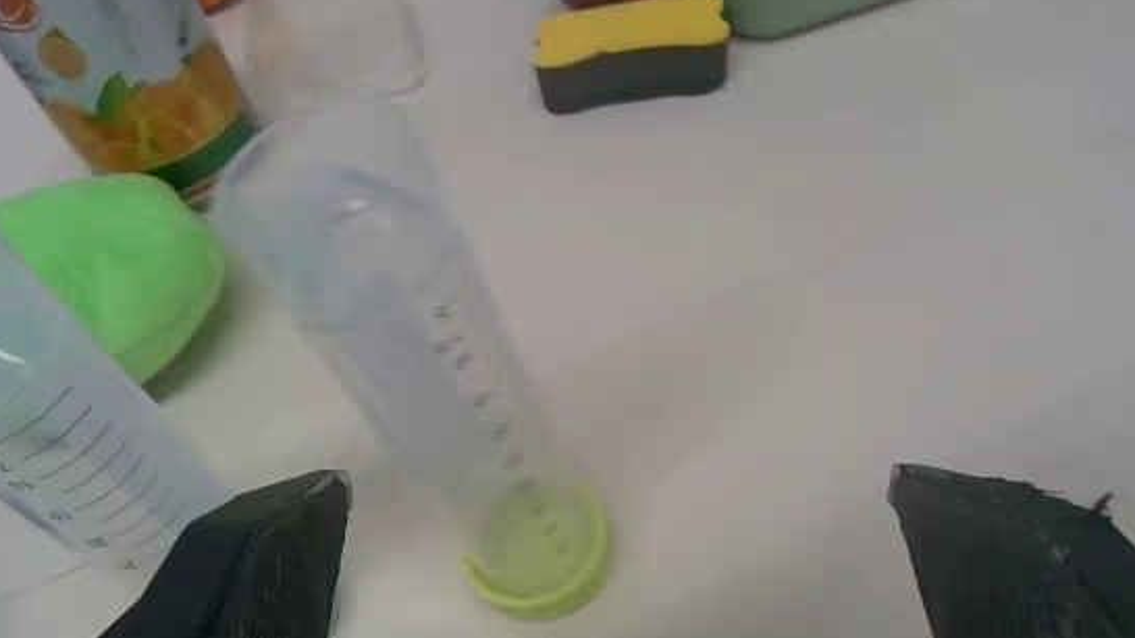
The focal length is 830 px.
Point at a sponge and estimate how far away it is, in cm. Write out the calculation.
Location: (134, 264)
Edge pixels: (62, 184), (194, 330)
Apparent size = √((194 - 62)² + (330 - 184)²) = 197 px
Physical size ≈ 6.3 cm
Distance = focal length × physical size / apparent size = 830 × 6.3 / 197 = 26.5 cm
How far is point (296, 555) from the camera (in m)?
0.082
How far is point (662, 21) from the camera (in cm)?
30.4
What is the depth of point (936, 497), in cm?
9.3
